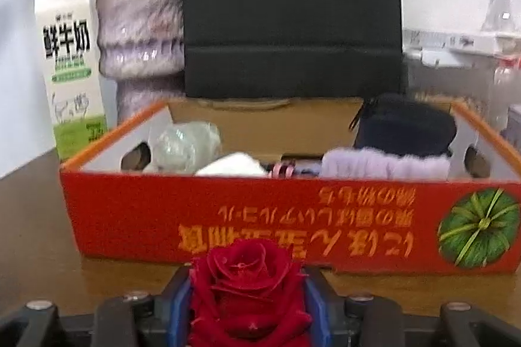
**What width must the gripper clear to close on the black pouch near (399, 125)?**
4.3 centimetres

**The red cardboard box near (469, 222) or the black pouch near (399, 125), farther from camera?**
the black pouch

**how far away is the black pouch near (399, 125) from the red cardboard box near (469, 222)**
8.4 centimetres

